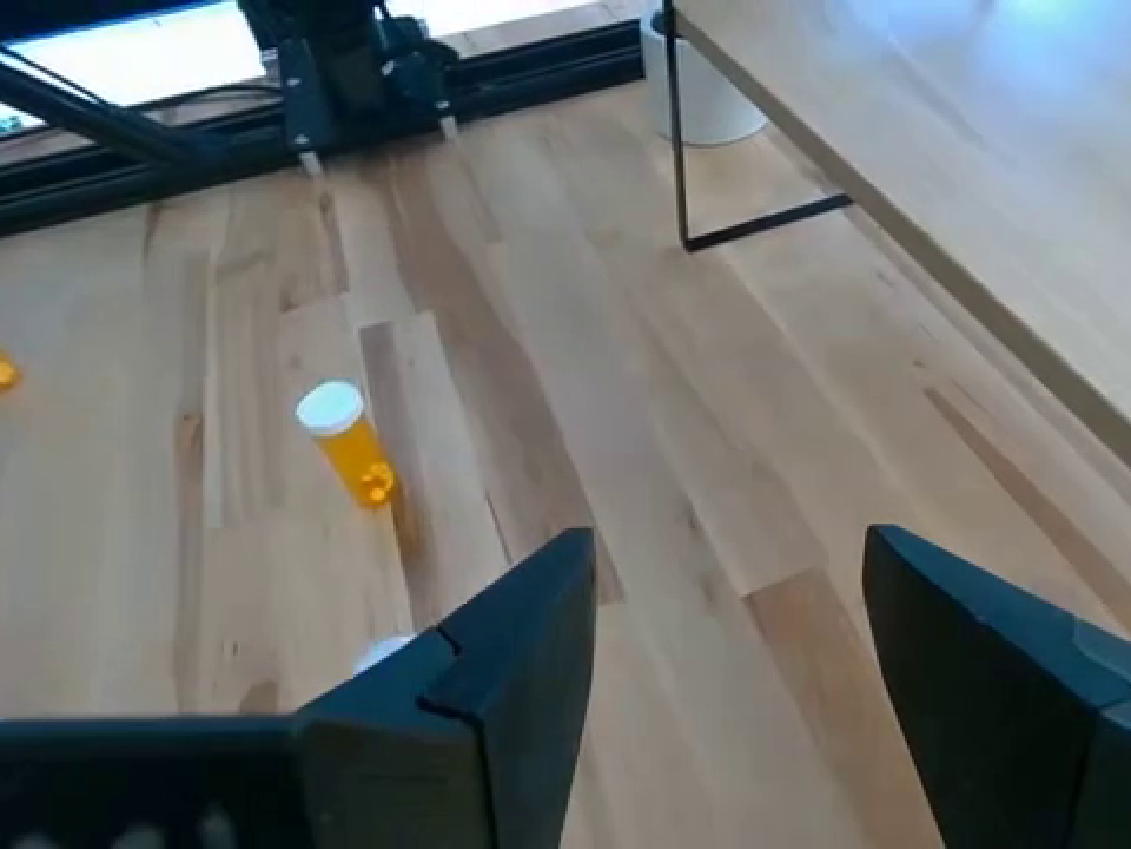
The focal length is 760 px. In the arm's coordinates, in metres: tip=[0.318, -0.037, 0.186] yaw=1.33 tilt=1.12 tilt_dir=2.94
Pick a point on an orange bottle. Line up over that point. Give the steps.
Orange bottle: pixel (333, 411)
Spot straight below the gripper: below the picture
Error right in the picture ≈ -0.166 m
Error up in the picture ≈ 0.163 m
Picture right, in the arm's axes = (cos(yaw), sin(yaw)) = (cos(1.33), sin(1.33)) = (0.238, 0.971)
Picture up, in the arm's axes = (-sin(yaw), cos(yaw)) = (-0.971, 0.238)
Move = error right · picture right + error up · picture up = -0.166 · (0.238, 0.971) + 0.163 · (-0.971, 0.238) = (-0.198, -0.122) m
New position = tip + move = (0.318, -0.037) + (-0.198, -0.122) = (0.120, -0.159) m
Distance to move = √((-0.198)² + (-0.122)²) = 0.233 m
Lined up before the move (within 0.02 m)? 0.233 ≥ 0.02, so no
